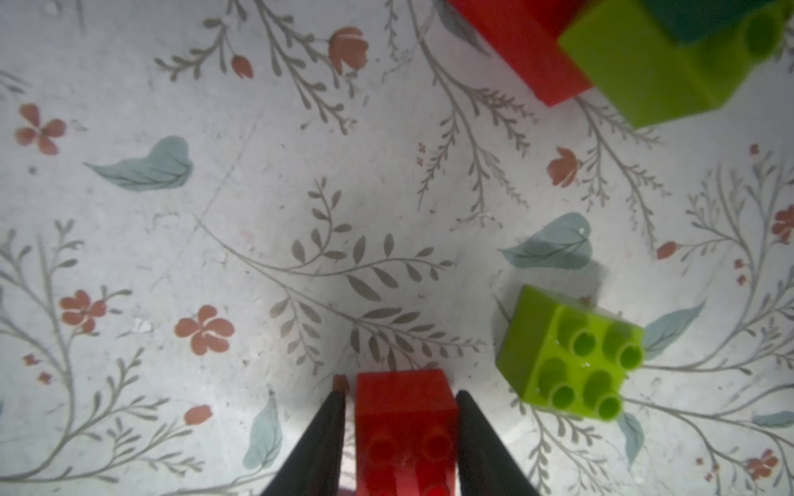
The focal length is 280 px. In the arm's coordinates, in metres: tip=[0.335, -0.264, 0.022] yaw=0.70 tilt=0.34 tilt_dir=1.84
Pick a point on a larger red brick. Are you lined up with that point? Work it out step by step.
Larger red brick: at (406, 407)
Going straight down, the gripper lands at: (396, 404)
Error right in the image ≈ 0.001 m
Error up in the image ≈ 0.007 m
Image right, in the arm's axes = (cos(yaw), sin(yaw)) = (cos(0.70), sin(0.70)) = (0.765, 0.644)
Image up, in the arm's axes = (-sin(yaw), cos(yaw)) = (-0.644, 0.765)
Move = error right × image right + error up × image up = 0.001 × (0.765, 0.644) + 0.007 × (-0.644, 0.765) = (-0.004, 0.006) m
New position = tip + move = (0.335, -0.264) + (-0.004, 0.006) = (0.331, -0.258) m
Distance to move = √((-0.004)² + 0.006²) = 0.007 m
Lined up (within 0.02 m)? 0.007 < 0.02, so yes
